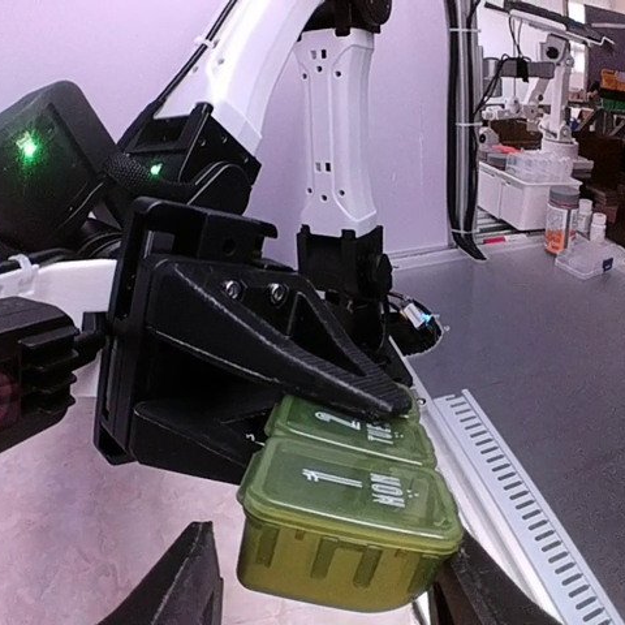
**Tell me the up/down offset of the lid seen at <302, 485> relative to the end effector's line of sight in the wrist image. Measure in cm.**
2.1 up

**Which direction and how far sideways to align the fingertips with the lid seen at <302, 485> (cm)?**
0.4 to the left

